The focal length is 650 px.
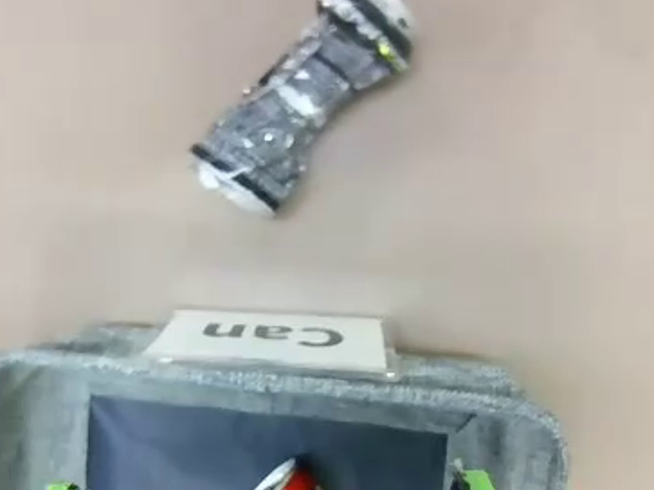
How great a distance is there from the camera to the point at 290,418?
13.36 inches

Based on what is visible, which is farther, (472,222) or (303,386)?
(472,222)

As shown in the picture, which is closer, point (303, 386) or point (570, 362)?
point (303, 386)

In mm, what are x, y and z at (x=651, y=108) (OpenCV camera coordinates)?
(198, -86, 361)

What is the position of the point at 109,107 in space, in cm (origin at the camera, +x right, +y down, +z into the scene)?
(-12.6, -8.3, 36.5)

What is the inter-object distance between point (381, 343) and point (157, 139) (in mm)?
171

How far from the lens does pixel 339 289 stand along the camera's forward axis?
0.356 m

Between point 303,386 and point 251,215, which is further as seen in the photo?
point 251,215

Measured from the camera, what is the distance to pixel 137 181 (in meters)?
0.361

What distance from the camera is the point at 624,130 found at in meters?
0.360

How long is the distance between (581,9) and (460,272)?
181mm

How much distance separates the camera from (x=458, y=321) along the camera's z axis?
35.3cm

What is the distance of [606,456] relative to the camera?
34.7 cm

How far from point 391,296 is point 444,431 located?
0.257 feet

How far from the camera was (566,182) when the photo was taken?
1.175 feet

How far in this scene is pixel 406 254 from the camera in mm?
356

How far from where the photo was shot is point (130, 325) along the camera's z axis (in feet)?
1.164

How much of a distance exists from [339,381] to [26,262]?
20.9 centimetres

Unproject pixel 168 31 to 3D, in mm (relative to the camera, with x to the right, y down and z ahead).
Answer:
(-91, -129, 368)

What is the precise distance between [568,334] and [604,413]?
0.172 ft

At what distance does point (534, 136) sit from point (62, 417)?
1.020 ft
